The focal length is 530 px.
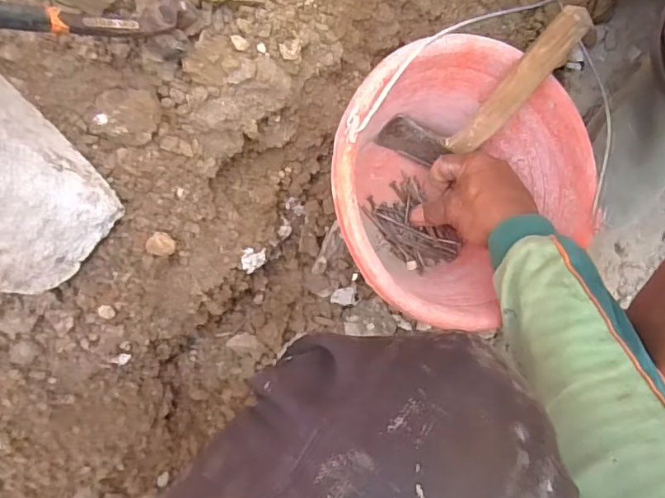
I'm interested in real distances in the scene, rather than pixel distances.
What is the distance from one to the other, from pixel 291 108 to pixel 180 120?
0.305ft

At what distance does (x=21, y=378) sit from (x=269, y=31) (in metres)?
0.341

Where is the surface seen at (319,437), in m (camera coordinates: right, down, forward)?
(-0.003, 0.070, 0.201)

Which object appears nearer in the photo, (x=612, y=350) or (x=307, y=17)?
(x=612, y=350)

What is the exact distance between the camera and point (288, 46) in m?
0.426

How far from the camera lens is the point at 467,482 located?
17.6cm

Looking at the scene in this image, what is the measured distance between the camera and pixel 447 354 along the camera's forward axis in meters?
0.223

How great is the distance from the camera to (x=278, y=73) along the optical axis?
0.426m

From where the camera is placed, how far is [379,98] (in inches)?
15.49

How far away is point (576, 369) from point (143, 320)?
35.6cm

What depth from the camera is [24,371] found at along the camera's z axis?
1.548 ft

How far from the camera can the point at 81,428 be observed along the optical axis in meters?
0.507

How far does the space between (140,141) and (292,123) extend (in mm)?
128

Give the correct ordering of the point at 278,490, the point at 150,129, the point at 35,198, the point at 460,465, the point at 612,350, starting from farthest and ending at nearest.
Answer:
the point at 150,129, the point at 35,198, the point at 612,350, the point at 278,490, the point at 460,465

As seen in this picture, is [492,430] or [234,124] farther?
[234,124]

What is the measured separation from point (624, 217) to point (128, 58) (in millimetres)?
502

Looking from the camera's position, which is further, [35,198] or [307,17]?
[307,17]

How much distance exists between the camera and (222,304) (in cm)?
51.6

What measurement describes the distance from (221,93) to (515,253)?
257 millimetres

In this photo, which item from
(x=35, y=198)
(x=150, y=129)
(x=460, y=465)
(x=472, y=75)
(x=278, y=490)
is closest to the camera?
(x=460, y=465)

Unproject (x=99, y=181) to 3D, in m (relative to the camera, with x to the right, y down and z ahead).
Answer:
(-0.159, -0.048, 0.403)

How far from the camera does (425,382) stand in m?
0.208

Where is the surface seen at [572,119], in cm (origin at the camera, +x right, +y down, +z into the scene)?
(21.5, -11.6, 44.2)
